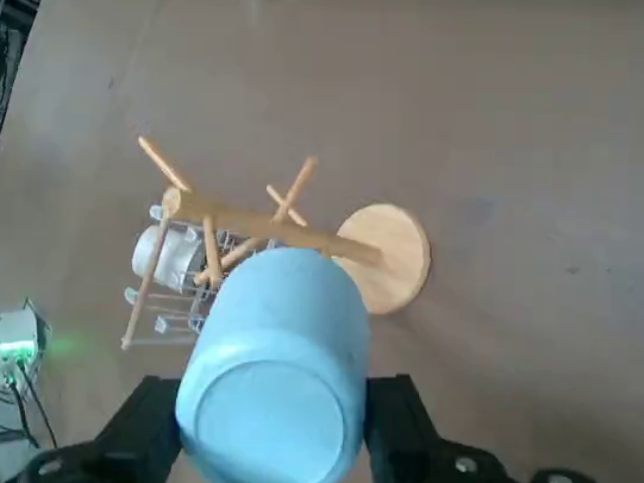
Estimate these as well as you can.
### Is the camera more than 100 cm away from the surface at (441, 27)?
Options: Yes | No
No

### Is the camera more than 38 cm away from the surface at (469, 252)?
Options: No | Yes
Yes

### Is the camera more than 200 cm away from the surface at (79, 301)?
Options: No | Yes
No

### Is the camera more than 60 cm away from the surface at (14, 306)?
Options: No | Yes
Yes

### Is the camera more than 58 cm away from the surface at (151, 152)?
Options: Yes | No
No

